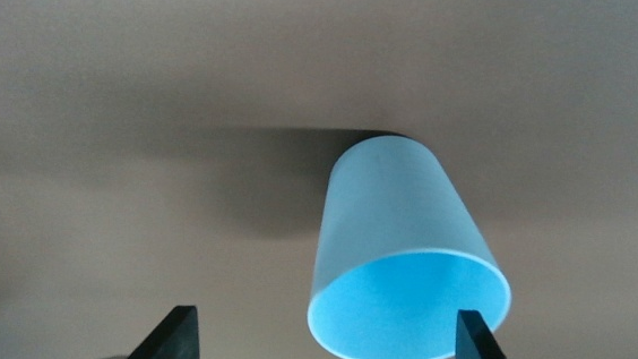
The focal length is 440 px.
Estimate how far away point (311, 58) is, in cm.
18.7
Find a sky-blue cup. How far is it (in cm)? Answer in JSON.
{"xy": [372, 297], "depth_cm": 20.8}
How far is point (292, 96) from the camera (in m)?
0.198
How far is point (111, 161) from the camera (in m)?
0.212
